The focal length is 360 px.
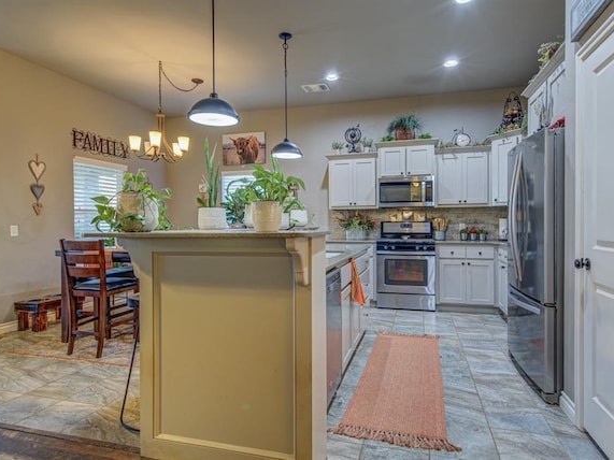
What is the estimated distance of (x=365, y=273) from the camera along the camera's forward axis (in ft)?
11.9

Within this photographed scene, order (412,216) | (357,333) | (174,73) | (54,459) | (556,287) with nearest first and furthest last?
(54,459), (556,287), (357,333), (174,73), (412,216)

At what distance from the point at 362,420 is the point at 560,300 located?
148 cm

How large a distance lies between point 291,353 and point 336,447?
0.72 metres

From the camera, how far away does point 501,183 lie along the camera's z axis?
4608mm

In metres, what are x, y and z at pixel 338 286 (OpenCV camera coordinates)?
(0.21, 0.38, 2.39)

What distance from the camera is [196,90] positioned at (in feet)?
17.2

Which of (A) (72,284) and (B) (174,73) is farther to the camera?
(B) (174,73)

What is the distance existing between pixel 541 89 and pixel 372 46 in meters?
1.75

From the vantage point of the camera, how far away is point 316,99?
5.63 m

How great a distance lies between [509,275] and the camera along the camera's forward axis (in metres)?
3.00

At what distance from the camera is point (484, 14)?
3.23 m

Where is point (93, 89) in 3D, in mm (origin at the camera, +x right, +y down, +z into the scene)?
(-3003, -1973, 5146)

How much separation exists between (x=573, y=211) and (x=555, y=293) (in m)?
0.56

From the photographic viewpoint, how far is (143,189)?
68.9 inches

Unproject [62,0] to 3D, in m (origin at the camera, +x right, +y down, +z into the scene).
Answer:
(-2.06, -1.94, 3.10)

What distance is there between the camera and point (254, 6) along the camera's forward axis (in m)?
3.16

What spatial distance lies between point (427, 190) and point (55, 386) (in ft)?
15.0

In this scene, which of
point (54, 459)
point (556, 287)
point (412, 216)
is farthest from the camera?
point (412, 216)

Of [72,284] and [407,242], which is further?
[407,242]

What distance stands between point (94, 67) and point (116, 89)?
0.80 metres

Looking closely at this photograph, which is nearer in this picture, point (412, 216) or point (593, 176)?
point (593, 176)

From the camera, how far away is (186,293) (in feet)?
5.77
